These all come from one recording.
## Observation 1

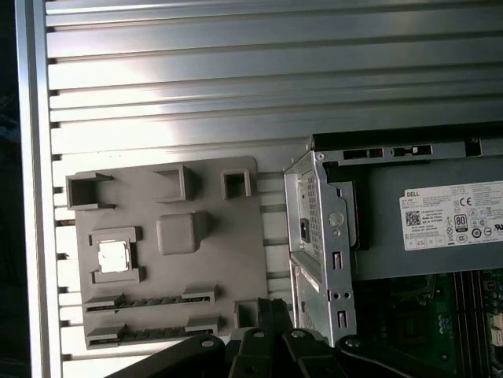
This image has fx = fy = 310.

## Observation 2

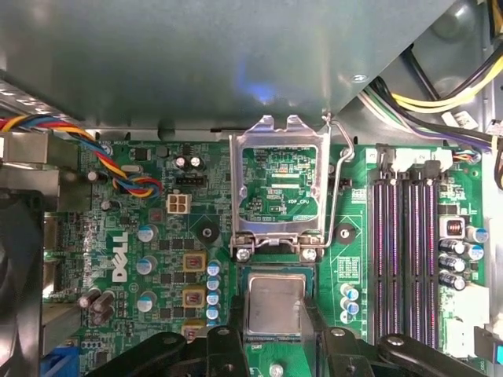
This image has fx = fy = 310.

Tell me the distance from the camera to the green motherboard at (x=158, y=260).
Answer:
That's 16.8 centimeters.
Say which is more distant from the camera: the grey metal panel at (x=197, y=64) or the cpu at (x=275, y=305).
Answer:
The cpu sits farther back.
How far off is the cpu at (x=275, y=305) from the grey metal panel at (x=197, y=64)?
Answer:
~12.4 centimeters
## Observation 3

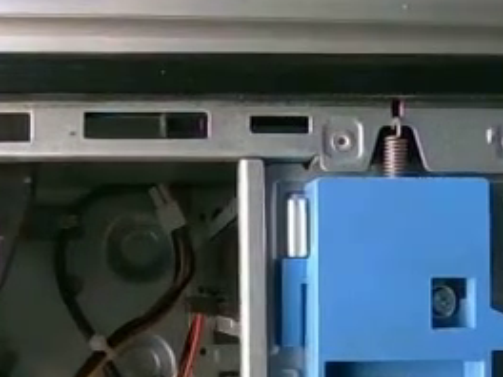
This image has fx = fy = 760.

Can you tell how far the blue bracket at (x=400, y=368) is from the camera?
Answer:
The camera is 17.2 centimeters from the blue bracket at (x=400, y=368).
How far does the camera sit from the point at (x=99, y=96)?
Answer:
Around 16.7 centimeters.
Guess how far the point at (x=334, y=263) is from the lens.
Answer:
It's about 16.6 centimeters away.
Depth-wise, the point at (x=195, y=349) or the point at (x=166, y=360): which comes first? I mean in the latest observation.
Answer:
The point at (x=195, y=349) is nearer the lens.
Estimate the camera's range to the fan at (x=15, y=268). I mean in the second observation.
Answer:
Estimated at 10.8 centimeters.
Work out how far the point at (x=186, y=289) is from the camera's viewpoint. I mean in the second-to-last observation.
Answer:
Roughly 16.2 centimeters from the viewpoint.
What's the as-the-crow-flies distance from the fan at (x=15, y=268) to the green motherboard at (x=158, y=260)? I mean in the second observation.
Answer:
I'd say 6.9 centimeters.
